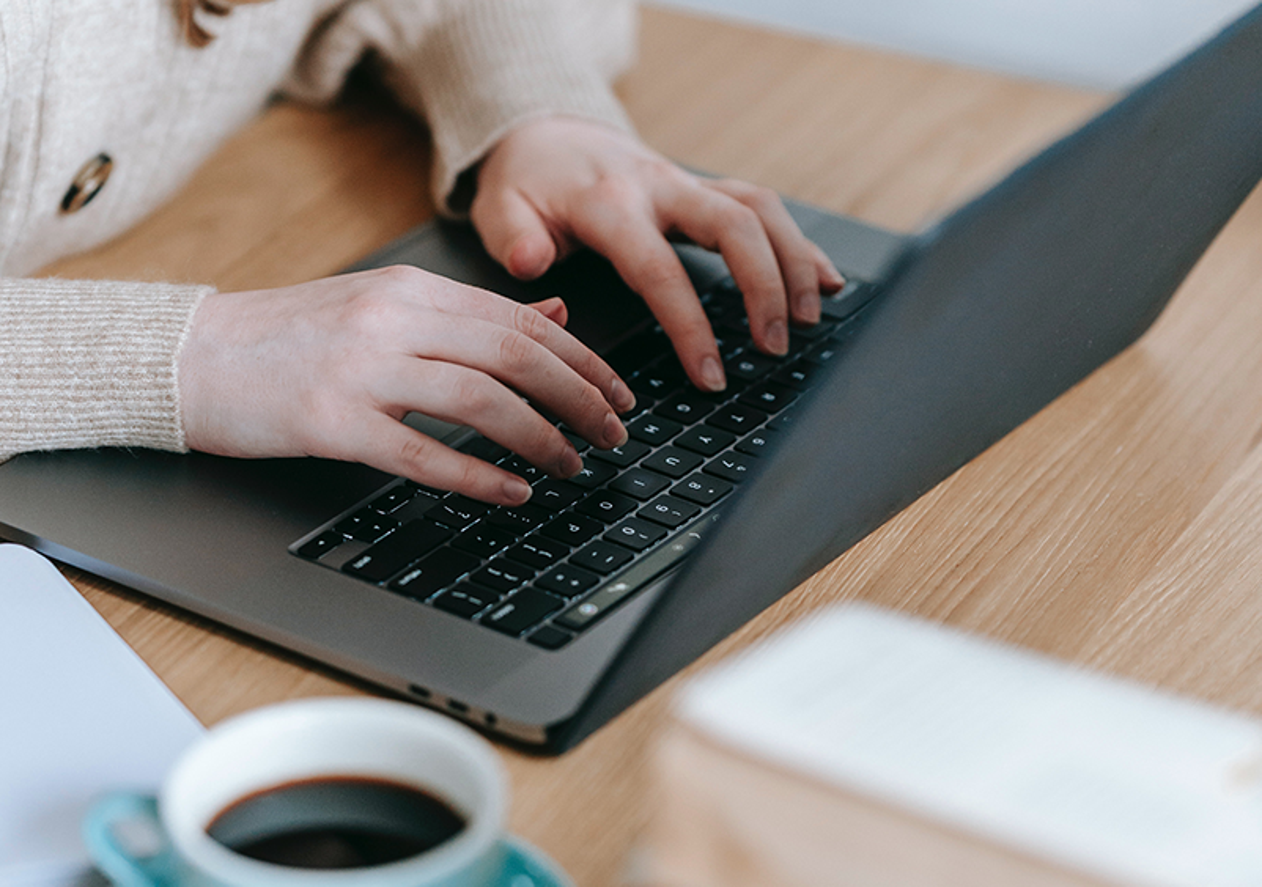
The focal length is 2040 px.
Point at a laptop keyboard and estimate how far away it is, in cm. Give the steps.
Position in the image: (592, 507)
Endpoints: (398, 592), (837, 351)
Apparent size = sqrt((837 - 398)^2 + (592 - 351)^2) = 501 px
Physical size ≈ 17.5 cm
Distance = focal length * physical size / apparent size = 2040 * 17.5 / 501 = 71.3 cm
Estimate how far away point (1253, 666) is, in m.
0.68
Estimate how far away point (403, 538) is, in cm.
70.1
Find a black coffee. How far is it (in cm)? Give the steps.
Position in the image: (335, 824)
Endpoints: (206, 828), (461, 818)
Apparent size = sqrt((461 - 206)^2 + (828 - 818)^2) = 255 px
Physical size ≈ 6.8 cm
Distance = focal length * physical size / apparent size = 2040 * 6.8 / 255 = 54.4 cm
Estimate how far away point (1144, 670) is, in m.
0.67
